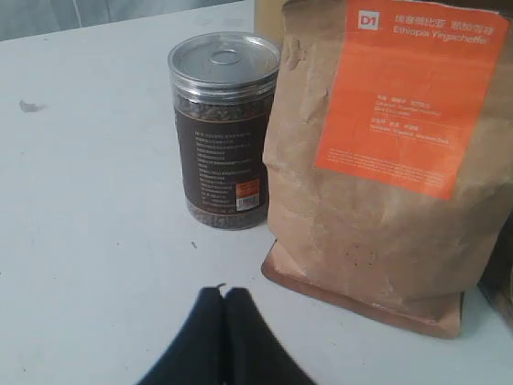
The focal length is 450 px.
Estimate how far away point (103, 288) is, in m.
0.29
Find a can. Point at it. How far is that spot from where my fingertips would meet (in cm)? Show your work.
Where the fingertips would meet: at (224, 319), depth ≈ 12.0 cm
Can: at (223, 71), depth ≈ 27.3 cm
Ahead = object depth - fingertip depth = 27.3 - 12.0 = 15.3 cm
Right of the fingertips ≈ 0.1 cm
Down from the fingertips ≈ -11.0 cm
Straight-line distance = sqrt(ahead^2 + right^2 + down^2) = sqrt(15.3^2 + 0.1^2 + (-11.0)^2) = 18.8 cm
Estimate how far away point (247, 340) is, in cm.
8.8
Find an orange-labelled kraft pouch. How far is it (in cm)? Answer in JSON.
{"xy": [389, 142], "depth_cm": 21.4}
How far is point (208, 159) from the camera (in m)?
0.29
